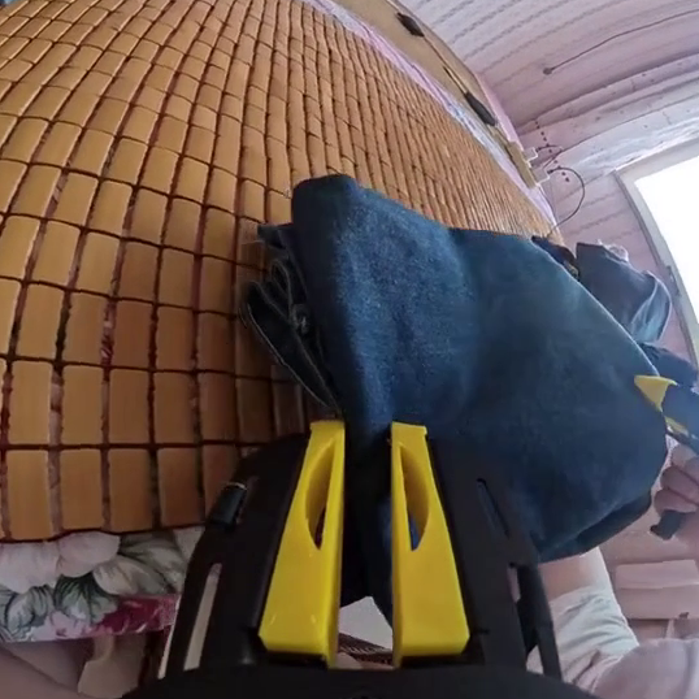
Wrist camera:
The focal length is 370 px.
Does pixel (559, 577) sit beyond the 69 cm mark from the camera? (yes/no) no
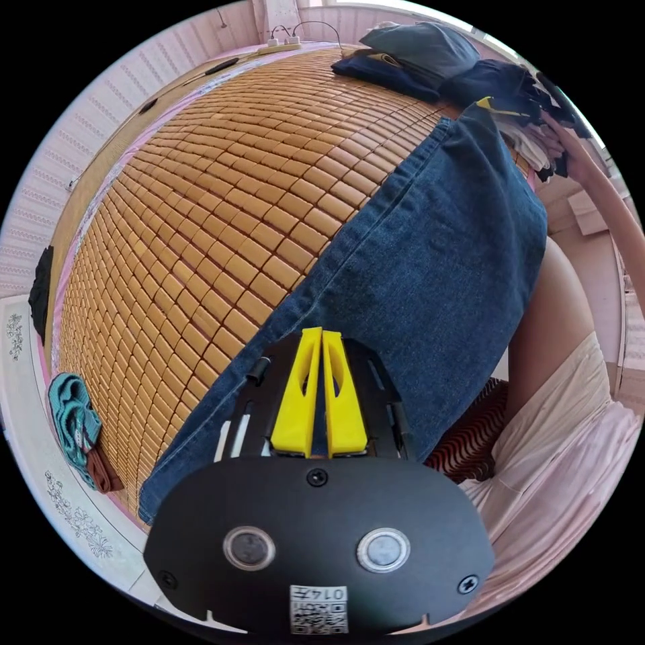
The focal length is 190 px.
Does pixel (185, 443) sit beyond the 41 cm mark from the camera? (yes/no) no
